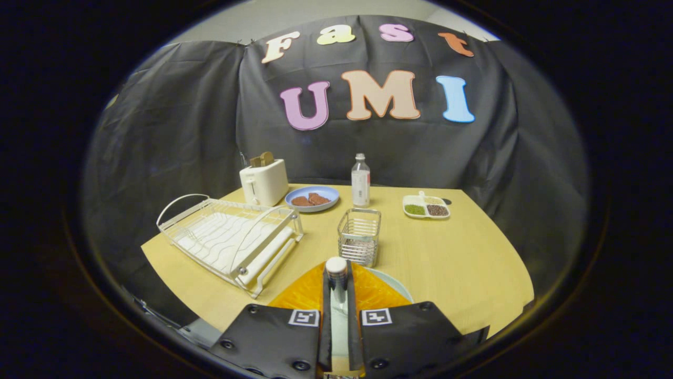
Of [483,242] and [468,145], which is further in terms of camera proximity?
[468,145]

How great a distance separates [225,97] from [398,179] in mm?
1253

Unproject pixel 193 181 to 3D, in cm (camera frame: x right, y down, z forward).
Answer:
(-87.6, -10.3, 74.7)

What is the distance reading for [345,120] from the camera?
2.492 feet

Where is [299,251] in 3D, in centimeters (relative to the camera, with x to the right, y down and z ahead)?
(-10.3, 16.2, 41.5)

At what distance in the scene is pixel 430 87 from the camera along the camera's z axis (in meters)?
0.56

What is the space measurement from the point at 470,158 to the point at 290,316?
0.92 meters

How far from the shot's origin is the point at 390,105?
66.7cm

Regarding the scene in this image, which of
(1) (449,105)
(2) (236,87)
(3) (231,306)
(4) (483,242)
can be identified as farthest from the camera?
(2) (236,87)

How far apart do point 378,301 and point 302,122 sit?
93.2 cm

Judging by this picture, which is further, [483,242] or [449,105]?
[449,105]

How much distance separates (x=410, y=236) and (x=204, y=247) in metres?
0.60

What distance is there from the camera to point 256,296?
271mm

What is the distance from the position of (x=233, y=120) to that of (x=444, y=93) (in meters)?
1.26

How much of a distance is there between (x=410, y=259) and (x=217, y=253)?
49.6 centimetres

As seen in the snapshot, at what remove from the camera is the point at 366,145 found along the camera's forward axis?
0.79 metres

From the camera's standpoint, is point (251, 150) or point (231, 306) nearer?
point (231, 306)

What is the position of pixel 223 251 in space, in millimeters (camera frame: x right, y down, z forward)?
(-317, 171, 367)

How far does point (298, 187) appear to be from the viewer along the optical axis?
826 mm

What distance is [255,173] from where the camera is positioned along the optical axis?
1.820 ft

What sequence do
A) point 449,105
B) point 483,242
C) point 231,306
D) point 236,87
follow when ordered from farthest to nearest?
point 236,87 → point 449,105 → point 483,242 → point 231,306

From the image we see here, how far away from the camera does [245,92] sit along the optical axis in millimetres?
813

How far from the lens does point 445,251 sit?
35.6 cm
